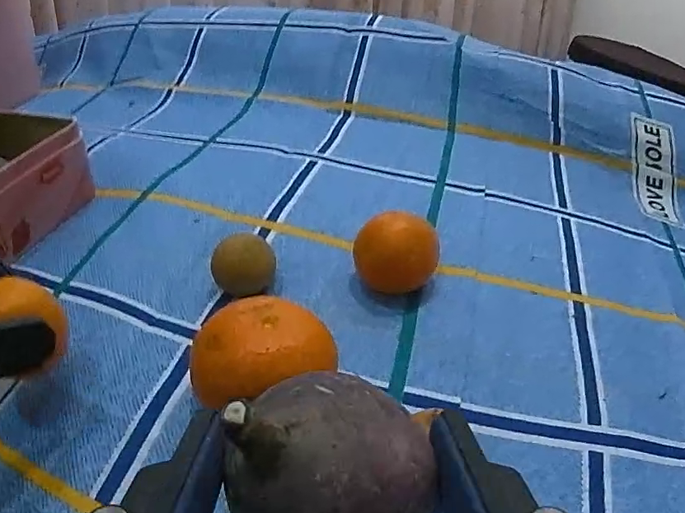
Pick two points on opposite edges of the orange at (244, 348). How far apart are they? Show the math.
Physical size ≈ 4.5 cm
Endpoints: (190, 368), (322, 322)
Size in pixels = √((322 - 190)² + (368 - 322)²) = 140 px
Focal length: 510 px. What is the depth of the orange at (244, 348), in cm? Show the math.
Depth = focal length · physical size / size in pixels = 510 · 4.5 / 140 = 16.4 cm
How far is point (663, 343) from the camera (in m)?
0.19
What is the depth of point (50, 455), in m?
0.15
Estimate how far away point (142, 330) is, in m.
0.20
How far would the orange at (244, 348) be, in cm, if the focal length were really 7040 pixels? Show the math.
Depth = focal length · physical size / size in pixels = 7040 · 4.5 / 140 = 226.3 cm
